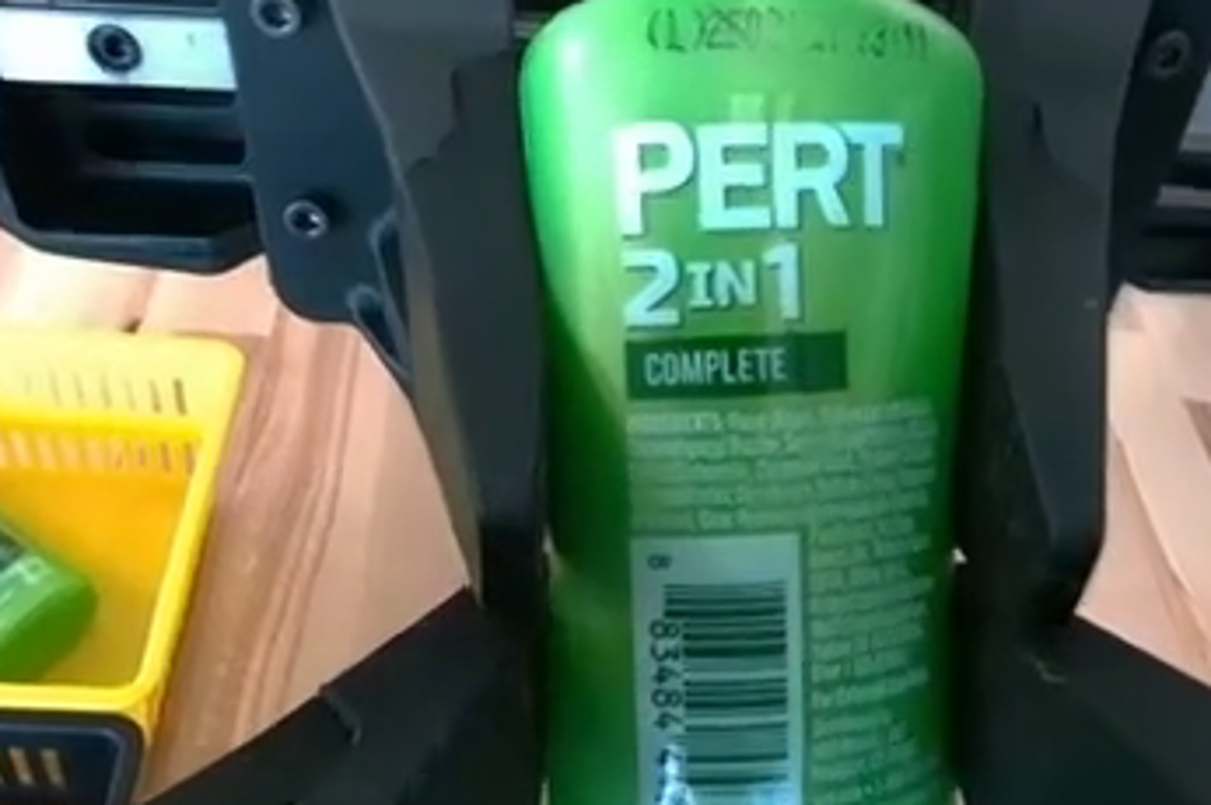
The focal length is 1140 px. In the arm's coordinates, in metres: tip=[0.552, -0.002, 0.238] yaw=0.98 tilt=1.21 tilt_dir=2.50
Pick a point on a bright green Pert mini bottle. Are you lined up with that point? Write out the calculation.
Bright green Pert mini bottle: pixel (747, 460)
Spot straight below the gripper: (745, 631)
Offset right in the image ≈ -0.006 m
Offset up in the image ≈ -0.010 m (measured in the arm's xy plane; from this camera angle, the point appears above the landing spot)
Image right, in the arm's axes = (cos(yaw), sin(yaw)) = (cos(0.98), sin(0.98)) = (0.557, 0.830)
Image up, in the arm's axes = (-sin(yaw), cos(yaw)) = (-0.830, 0.557)
Move = offset right × image right + offset up × image up = -0.006 × (0.557, 0.830) + (-0.010) × (-0.830, 0.557) = (0.005, -0.011) m
New position = tip + move = (0.552, -0.002) + (0.005, -0.011) = (0.557, -0.013) m
Length of the move = √(0.005² + (-0.011)²) = 0.012 m
Lined up (within 0.02 m)? 0.012 < 0.02, so yes
